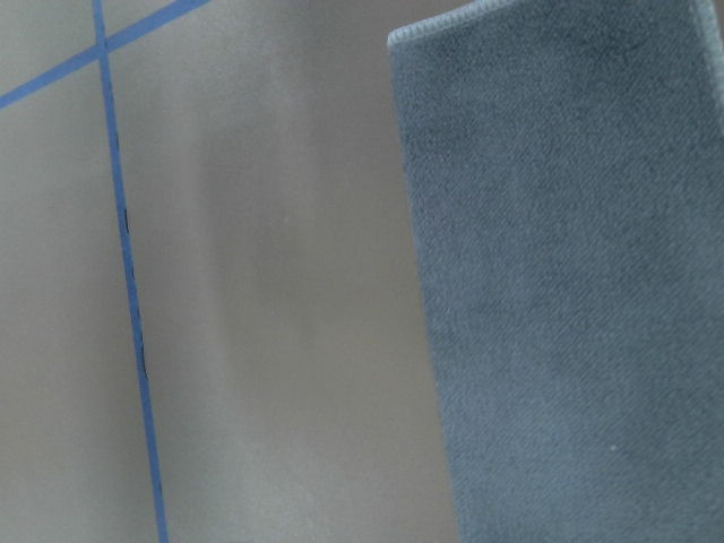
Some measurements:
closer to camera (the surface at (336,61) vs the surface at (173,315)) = The surface at (336,61).
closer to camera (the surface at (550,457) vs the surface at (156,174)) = The surface at (550,457).
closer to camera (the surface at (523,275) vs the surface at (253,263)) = The surface at (523,275).
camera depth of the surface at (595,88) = 201 mm.
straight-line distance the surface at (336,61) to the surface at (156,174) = 147 mm.
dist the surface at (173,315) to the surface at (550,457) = 242 mm.
